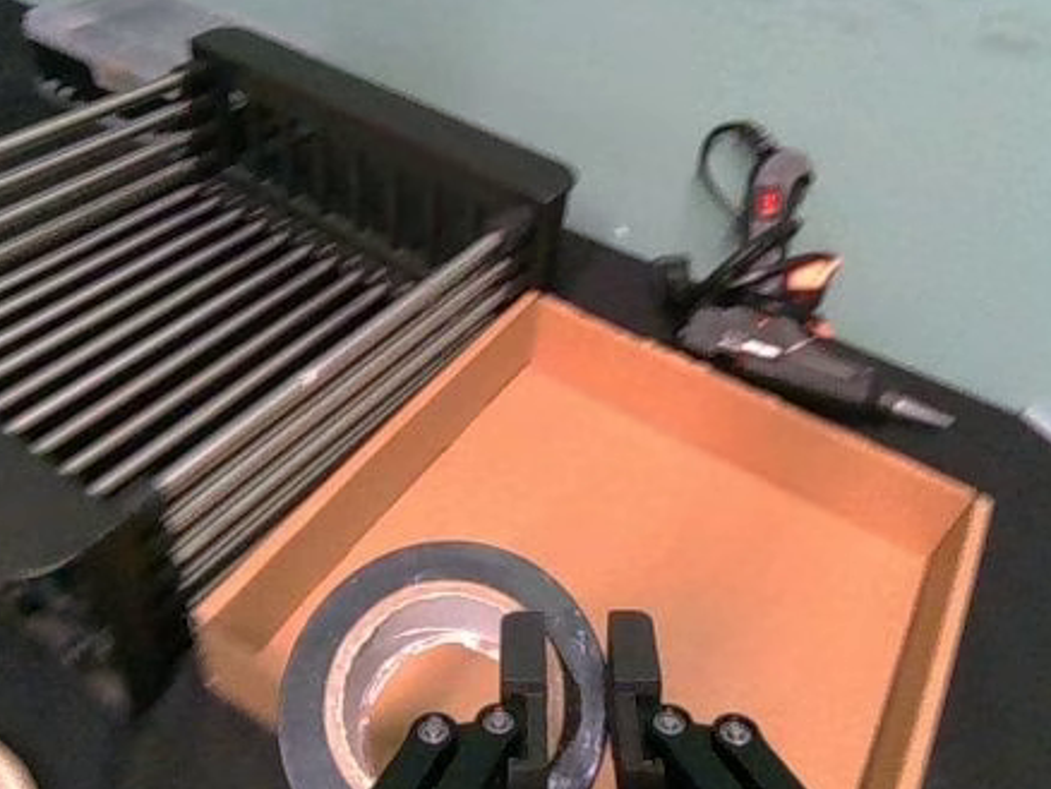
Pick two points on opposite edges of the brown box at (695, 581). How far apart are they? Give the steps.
True size: about 21.3 cm
Edges: (317, 489), (956, 645)
Size in pixels = sqrt((956 - 317)^2 + (645 - 489)^2) = 658 px
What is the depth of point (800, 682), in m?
0.327
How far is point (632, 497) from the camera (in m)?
0.383
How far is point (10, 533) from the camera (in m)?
0.234
